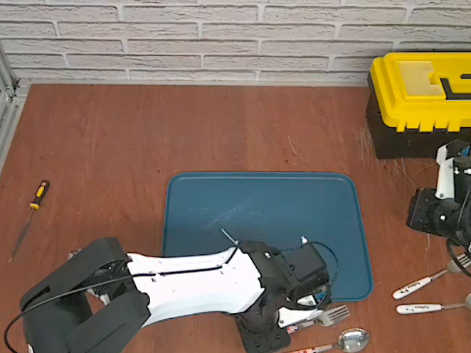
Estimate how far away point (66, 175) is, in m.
1.07
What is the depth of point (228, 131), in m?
1.14
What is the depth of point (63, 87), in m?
1.23
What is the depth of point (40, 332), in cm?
48.0
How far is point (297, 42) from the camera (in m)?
1.18
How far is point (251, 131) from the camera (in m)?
1.15
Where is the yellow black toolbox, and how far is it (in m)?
(419, 104), 0.972 m
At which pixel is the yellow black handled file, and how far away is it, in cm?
(40, 192), 103.1 cm
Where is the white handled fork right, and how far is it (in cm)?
(399, 293), 90.2 cm
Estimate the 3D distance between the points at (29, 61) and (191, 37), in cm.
39.5
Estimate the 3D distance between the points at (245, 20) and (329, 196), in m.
0.42
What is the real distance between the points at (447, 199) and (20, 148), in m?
0.85
